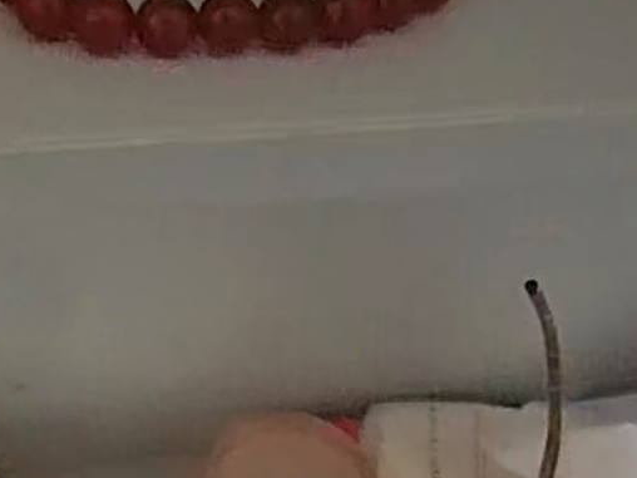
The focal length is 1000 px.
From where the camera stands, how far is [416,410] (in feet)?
1.08

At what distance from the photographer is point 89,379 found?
1.017 feet

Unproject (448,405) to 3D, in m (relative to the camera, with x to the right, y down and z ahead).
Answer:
(0.041, 0.054, 0.333)

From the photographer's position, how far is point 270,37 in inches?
6.35

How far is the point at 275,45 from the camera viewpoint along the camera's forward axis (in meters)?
0.16

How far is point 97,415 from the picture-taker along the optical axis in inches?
12.24

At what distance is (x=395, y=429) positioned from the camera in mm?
324

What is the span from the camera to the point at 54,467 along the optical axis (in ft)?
1.00

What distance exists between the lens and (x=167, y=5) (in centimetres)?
15.3

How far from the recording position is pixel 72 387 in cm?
30.8
